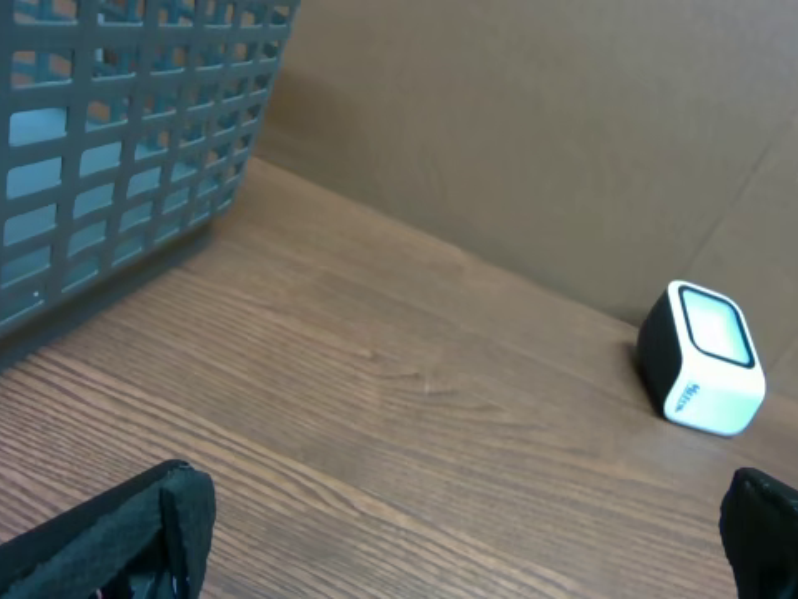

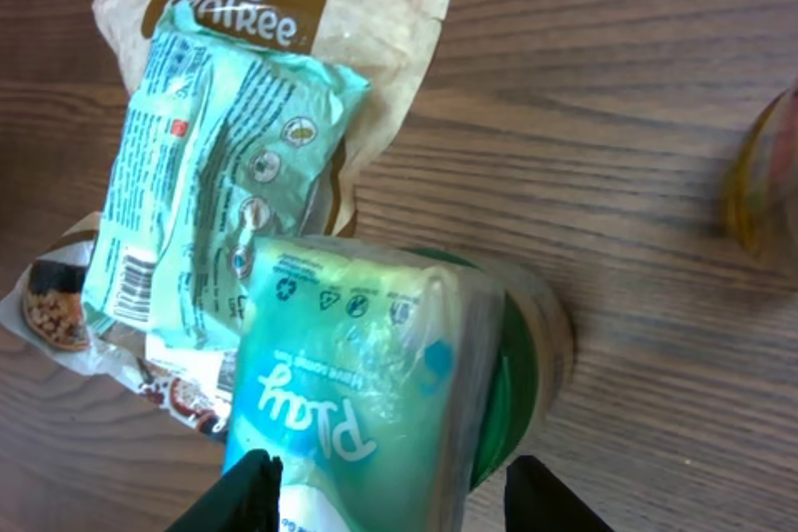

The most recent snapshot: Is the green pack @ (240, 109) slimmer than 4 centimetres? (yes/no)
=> no
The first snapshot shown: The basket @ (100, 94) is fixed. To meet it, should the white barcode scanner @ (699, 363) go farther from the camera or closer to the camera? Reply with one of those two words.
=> closer
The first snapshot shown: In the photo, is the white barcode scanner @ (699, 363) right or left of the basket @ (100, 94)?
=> right
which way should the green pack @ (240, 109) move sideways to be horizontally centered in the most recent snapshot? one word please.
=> right
